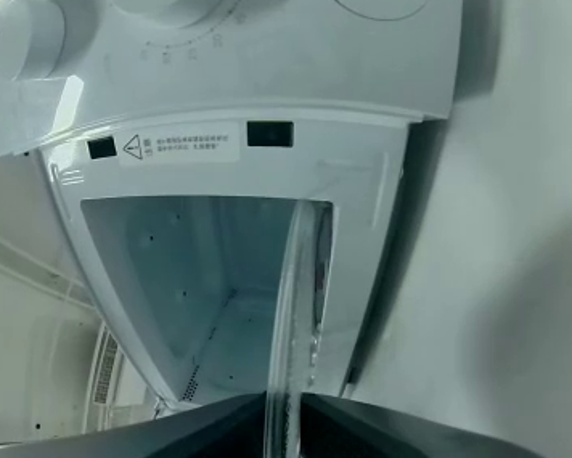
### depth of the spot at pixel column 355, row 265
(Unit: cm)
14.0 centimetres

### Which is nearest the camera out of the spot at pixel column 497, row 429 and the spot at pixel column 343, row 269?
the spot at pixel column 497, row 429

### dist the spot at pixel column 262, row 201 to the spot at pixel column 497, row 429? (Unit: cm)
39.1 centimetres

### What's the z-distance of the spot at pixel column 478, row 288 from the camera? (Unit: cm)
7.3 centimetres

